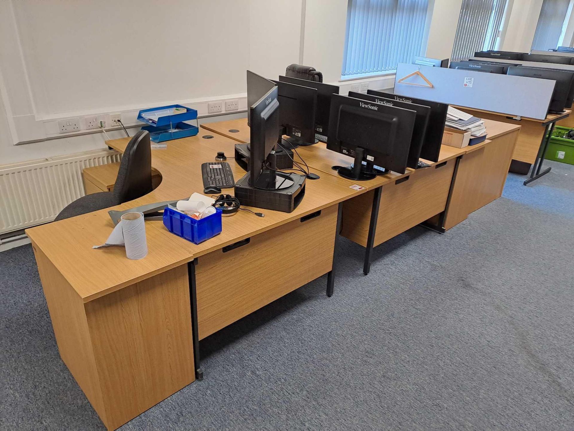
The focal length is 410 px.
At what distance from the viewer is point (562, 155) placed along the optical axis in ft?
17.0

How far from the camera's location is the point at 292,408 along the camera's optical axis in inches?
71.9

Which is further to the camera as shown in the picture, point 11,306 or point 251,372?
point 11,306

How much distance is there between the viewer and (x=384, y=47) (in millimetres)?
5398

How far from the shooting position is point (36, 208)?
112 inches

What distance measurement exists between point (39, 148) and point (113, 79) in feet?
2.30

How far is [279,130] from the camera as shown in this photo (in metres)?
2.80

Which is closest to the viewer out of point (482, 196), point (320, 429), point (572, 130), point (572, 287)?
point (320, 429)

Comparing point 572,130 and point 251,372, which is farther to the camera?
point 572,130

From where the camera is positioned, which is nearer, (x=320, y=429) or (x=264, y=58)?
(x=320, y=429)

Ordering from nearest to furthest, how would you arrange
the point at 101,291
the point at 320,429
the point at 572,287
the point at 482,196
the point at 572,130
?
the point at 101,291 < the point at 320,429 < the point at 572,287 < the point at 482,196 < the point at 572,130

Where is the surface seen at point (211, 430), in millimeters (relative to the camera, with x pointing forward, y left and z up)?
(1710, 310, -885)

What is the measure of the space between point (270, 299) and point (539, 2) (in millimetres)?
8992

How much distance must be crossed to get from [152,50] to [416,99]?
197 cm

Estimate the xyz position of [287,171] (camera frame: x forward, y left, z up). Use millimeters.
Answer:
(2518, -5, 268)

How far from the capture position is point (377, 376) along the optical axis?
2.01 m

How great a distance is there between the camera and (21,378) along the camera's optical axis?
191 centimetres

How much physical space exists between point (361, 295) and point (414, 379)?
0.68 m

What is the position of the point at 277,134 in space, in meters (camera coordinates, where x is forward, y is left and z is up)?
(2.19, 0.05, 0.43)

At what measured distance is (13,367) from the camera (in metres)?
1.97

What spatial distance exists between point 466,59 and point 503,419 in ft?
22.0

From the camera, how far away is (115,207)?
1951mm

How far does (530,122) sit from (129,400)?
14.4 ft
